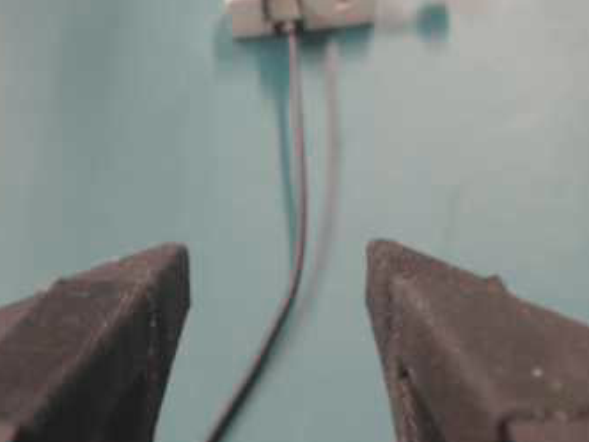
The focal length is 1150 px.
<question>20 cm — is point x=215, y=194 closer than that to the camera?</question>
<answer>Nope.</answer>
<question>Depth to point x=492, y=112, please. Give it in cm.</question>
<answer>Somewhere near 48.4 cm.</answer>
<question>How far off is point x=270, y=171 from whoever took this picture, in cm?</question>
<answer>The camera is 44.4 cm from point x=270, y=171.</answer>
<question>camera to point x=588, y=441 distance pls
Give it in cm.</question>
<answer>Close to 7.9 cm.</answer>
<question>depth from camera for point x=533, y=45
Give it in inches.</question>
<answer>Point x=533, y=45 sits about 20.7 in away.</answer>
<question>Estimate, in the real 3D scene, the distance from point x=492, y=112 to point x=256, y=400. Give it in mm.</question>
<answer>Roughly 186 mm in a straight line.</answer>
